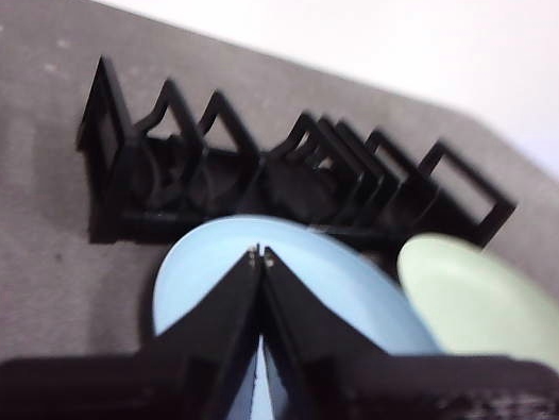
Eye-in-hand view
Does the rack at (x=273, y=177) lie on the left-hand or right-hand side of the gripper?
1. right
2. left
1
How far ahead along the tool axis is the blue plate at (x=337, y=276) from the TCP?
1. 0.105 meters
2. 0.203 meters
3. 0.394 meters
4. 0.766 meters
2
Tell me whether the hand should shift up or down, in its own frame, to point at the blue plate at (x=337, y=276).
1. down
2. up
1
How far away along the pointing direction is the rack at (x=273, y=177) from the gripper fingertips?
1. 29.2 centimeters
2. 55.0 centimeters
1
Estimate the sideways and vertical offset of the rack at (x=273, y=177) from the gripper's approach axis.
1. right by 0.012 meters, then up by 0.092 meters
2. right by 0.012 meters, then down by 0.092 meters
2
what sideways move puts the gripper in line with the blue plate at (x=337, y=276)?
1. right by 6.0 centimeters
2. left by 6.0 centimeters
1
